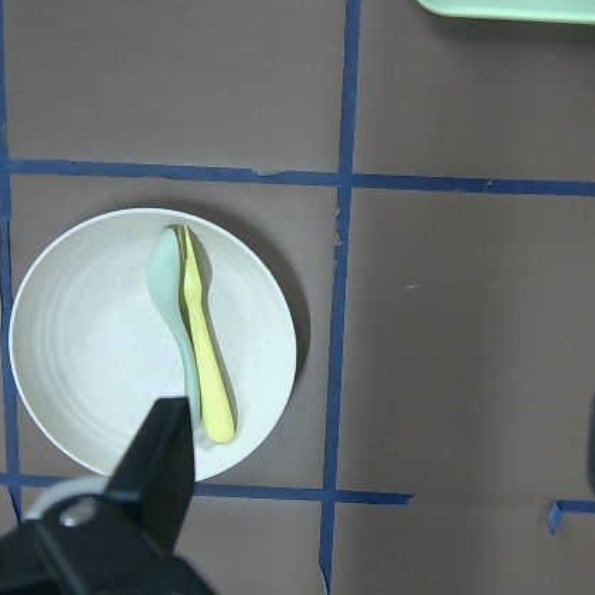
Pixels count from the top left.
| distance camera to the yellow fork at pixel (210,353) | 47.2 cm |
| the yellow fork at pixel (210,353) lateral side | Left |
